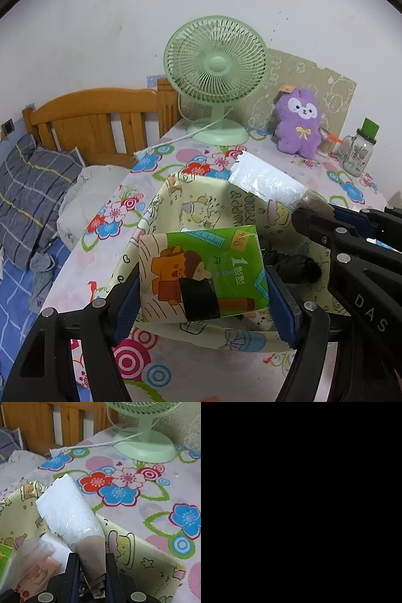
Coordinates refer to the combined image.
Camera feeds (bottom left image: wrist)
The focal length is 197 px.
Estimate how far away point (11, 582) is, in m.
0.121
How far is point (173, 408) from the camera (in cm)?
32.3
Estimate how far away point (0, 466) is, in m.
0.735
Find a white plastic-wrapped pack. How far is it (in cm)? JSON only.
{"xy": [68, 508], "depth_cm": 13.4}
